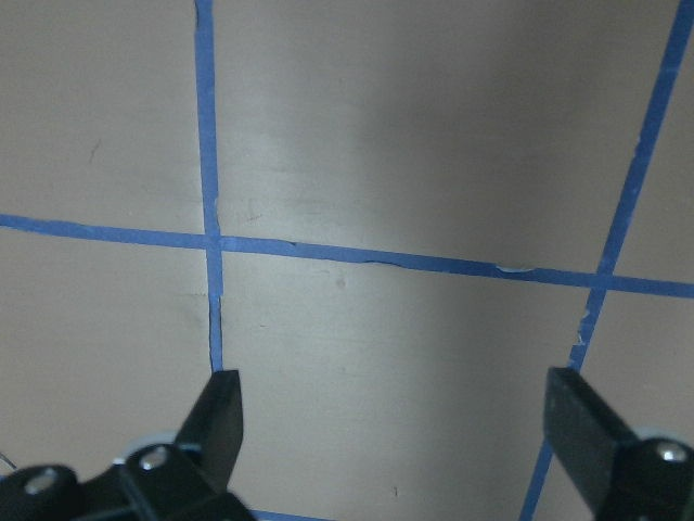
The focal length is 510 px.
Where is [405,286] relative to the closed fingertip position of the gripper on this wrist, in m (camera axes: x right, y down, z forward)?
(0.019, -0.022, 0.160)

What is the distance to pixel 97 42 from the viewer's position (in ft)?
0.907

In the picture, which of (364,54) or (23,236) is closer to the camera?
(364,54)

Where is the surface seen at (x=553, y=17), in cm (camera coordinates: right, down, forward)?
(9.9, -12.1, 25.4)

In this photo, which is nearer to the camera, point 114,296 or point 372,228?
point 372,228

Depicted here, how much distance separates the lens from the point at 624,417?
1.132ft

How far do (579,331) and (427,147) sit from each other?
0.505 ft

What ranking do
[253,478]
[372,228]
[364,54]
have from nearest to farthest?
[364,54] < [372,228] < [253,478]

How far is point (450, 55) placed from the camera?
26.5 cm

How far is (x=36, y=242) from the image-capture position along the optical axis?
32.8cm

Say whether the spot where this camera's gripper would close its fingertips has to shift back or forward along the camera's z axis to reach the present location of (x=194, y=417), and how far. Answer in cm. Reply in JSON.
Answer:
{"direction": "back", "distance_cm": 4.3}

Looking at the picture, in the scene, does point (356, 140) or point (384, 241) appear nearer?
point (356, 140)

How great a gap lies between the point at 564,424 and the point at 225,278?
242 mm

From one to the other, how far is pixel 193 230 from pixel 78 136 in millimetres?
85

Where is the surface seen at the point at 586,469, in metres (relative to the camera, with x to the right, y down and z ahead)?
(0.054, 0.049, 0.118)

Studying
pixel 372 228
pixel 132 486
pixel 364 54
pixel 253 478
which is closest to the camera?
pixel 132 486

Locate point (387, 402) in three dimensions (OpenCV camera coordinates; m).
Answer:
(0.022, 0.100, 0.354)

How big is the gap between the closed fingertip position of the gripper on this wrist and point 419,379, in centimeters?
19.3

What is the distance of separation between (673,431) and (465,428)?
14.2 centimetres

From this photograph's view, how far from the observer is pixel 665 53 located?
0.841 feet

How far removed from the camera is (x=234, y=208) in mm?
308

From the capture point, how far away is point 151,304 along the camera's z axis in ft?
1.114

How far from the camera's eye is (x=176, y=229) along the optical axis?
0.317m

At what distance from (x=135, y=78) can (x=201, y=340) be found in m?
0.170

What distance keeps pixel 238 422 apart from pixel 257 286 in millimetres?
192

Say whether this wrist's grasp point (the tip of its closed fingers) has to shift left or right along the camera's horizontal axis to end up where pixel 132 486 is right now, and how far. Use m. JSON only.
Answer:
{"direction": "left", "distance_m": 0.051}

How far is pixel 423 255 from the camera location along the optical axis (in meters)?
0.310
